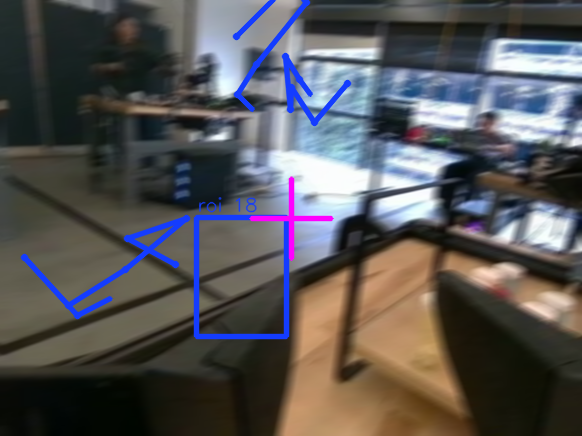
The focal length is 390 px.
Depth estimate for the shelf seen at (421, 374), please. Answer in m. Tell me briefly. Roughly 0.31 m.
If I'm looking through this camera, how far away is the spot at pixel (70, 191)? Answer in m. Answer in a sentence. That's 3.32 m.
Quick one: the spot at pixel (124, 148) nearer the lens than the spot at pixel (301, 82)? Yes.
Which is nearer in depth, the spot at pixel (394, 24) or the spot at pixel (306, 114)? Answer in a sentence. Pretty sure it's the spot at pixel (394, 24).
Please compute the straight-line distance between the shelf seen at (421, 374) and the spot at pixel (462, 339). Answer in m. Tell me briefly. Around 0.26 m, point to point.
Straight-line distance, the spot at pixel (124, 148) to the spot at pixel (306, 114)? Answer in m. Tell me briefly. Close to 2.48 m.
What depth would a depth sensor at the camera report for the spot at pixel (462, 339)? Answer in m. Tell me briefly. 0.08 m.
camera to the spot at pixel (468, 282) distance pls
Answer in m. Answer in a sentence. The spot at pixel (468, 282) sits about 0.09 m away.
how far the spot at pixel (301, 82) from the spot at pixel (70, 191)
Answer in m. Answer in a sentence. I'd say 2.76 m.
